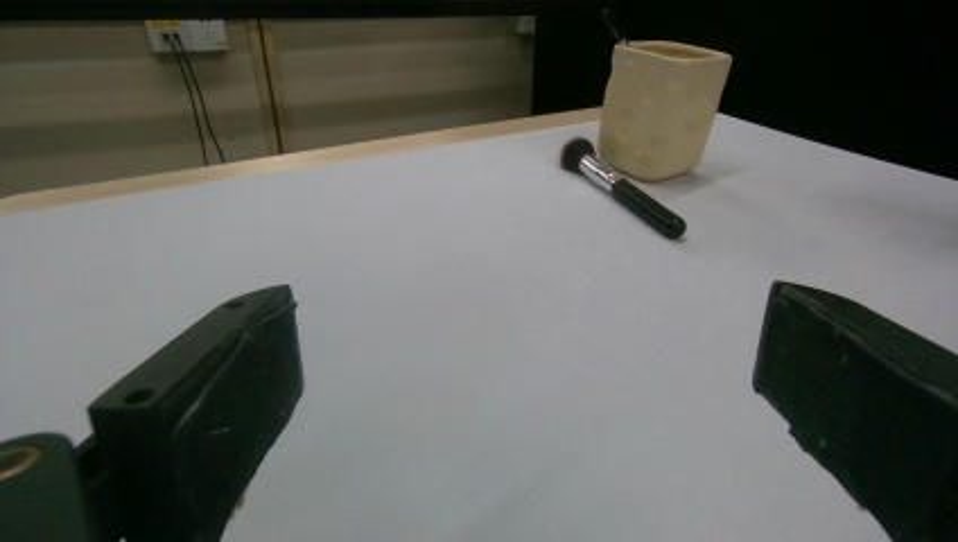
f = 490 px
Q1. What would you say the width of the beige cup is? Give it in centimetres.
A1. 9.8cm

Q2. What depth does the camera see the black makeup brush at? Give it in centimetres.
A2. About 45.6cm from the camera.

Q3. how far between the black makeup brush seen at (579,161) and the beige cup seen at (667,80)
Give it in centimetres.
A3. Roughly 9.9cm.

